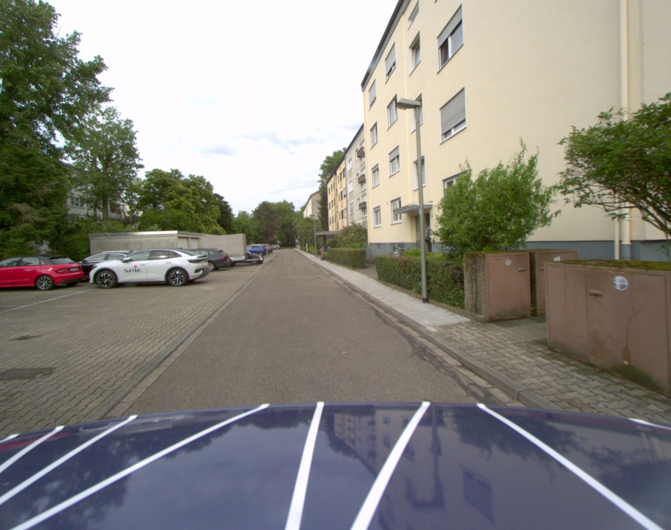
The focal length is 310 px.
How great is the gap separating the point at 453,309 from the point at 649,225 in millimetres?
3287

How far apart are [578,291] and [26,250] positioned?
68.3 feet

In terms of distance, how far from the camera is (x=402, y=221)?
16523 millimetres

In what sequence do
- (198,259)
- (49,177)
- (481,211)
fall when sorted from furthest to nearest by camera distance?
(49,177)
(198,259)
(481,211)

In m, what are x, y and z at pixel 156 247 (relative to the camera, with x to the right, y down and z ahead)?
(-12.48, -1.23, 21.13)

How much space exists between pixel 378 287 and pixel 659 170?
804cm

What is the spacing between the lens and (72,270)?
1263cm

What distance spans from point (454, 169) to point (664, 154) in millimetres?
8933

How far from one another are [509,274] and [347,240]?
1906cm

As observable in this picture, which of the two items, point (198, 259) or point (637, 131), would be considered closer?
point (637, 131)

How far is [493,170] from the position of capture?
30.0ft

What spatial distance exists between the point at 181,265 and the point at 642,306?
42.8 ft

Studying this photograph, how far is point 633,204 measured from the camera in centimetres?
347

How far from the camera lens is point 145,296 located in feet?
36.3

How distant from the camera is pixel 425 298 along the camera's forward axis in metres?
7.10

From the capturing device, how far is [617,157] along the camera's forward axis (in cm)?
318

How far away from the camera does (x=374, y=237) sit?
22.2 metres

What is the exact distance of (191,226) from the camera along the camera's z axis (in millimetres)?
41547

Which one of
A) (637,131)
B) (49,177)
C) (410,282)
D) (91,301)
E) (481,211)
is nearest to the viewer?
(637,131)

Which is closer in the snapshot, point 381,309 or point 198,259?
point 381,309

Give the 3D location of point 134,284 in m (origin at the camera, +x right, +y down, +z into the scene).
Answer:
(-8.06, 0.78, 12.19)

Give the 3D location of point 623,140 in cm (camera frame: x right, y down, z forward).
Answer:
(290, -126, 322)

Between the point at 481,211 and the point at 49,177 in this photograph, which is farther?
the point at 49,177
